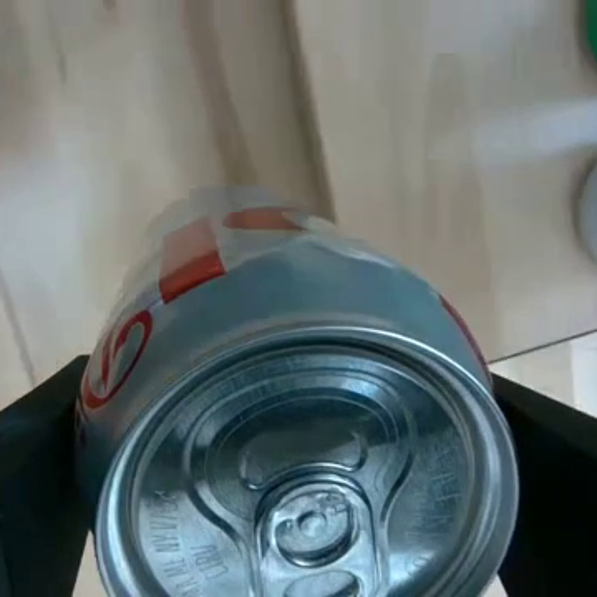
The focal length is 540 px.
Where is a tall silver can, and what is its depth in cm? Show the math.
Pixel: (296, 450)
Edges: (82, 393), (490, 393)
Apparent span = 490 - 82 = 408 px
True span ≈ 5.6 cm
Depth = focal length × true span / apparent span = 540 × 5.6 / 408 = 7.4 cm
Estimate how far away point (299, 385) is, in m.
0.067
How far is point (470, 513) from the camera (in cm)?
7.4
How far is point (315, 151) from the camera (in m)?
0.244
